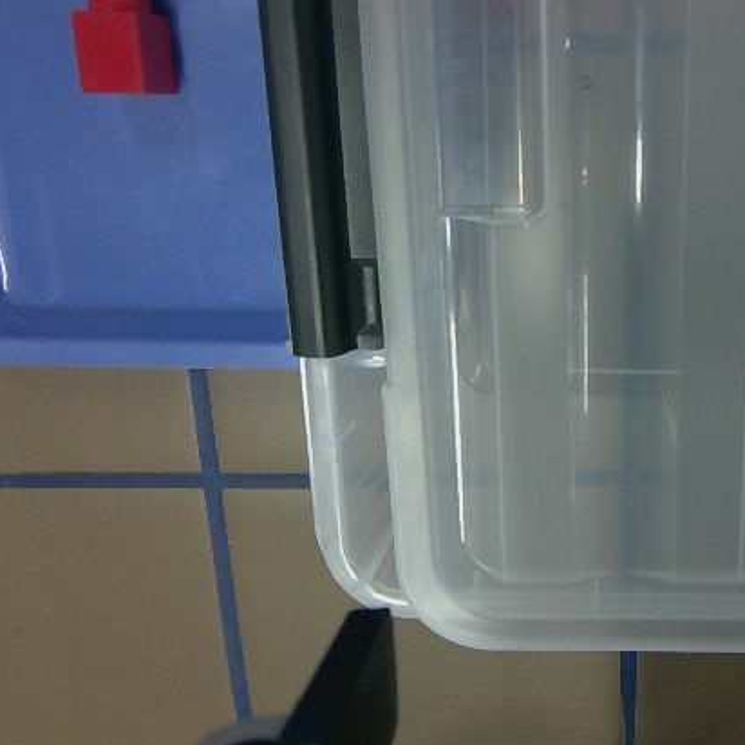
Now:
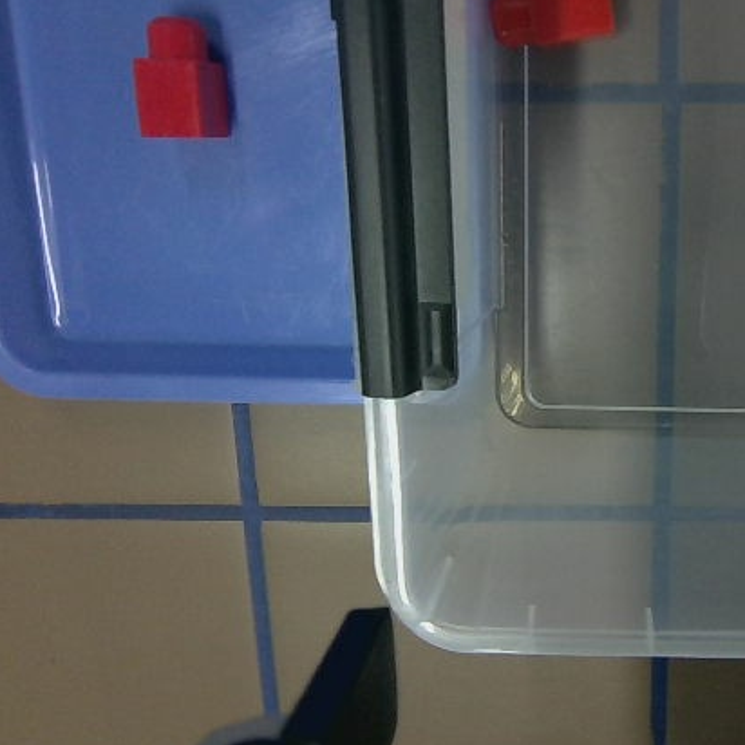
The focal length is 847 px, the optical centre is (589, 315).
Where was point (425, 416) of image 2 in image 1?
[367, 379]
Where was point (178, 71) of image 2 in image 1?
[119, 24]
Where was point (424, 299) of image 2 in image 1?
[356, 255]
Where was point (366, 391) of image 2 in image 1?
[297, 350]
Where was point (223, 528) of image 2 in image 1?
[184, 496]
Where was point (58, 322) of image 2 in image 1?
[6, 287]
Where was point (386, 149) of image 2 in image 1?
[309, 95]
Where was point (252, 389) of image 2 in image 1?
[207, 355]
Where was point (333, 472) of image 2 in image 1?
[291, 439]
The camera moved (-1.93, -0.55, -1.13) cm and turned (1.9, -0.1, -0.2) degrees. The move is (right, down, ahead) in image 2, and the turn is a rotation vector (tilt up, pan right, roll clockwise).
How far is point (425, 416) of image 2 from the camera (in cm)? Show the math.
Match in image 1: (367, 379)
Lens distortion: small
Without the rotation = (367, 379) rotated by (-1.9, 0.1, 0.2) degrees = (368, 407)
Parallax in x = 368 - 425 = -57 px
Pixels from centre = 368 - 589 = -221 px
Depth = (focal length * move right - pixels from centre * move ahead) / parallax = (847 * (-1.93) - (-221) * (-1.13)) / (-57) = (-1634.71 - 249.73) / (-57) = -1884.44 / (-57) = 33.1 cm
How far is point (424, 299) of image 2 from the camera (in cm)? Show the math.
Match in image 1: (356, 255)
Lens distortion: small
Without the rotation = (356, 255) rotated by (-1.9, 0.1, 0.2) degrees = (358, 282)
Parallax in x = 358 - 424 = -66 px
Pixels from centre = 358 - 589 = -231 px
Depth = (focal length * move right - pixels from centre * move ahead) / parallax = (847 * (-1.93) - (-231) * (-1.13)) / (-66) = (-1634.71 - 261.03) / (-66) = -1895.74 / (-66) = 28.7 cm
